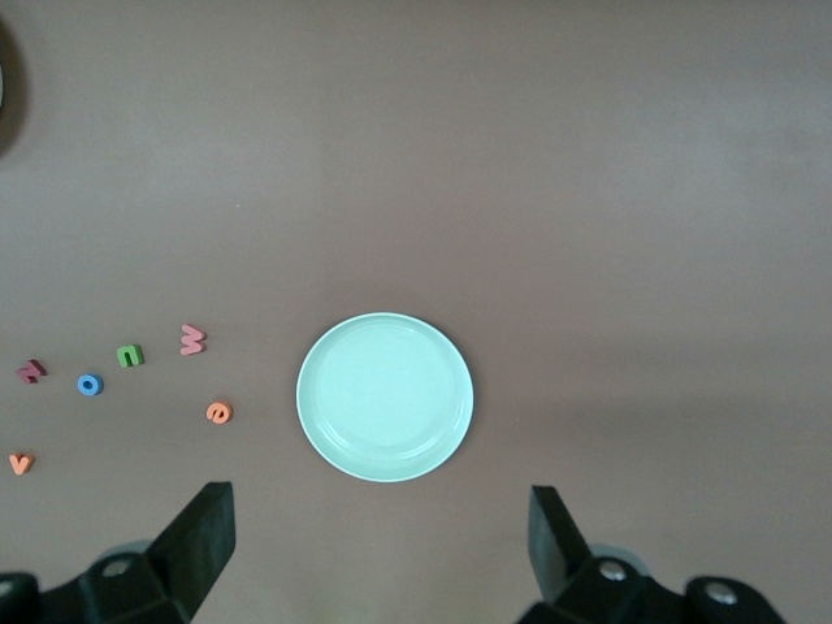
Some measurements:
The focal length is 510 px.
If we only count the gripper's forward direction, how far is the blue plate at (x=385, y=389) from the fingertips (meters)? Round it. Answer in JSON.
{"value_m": 0.41}
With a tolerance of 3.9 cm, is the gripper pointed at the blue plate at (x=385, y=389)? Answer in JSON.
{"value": false}
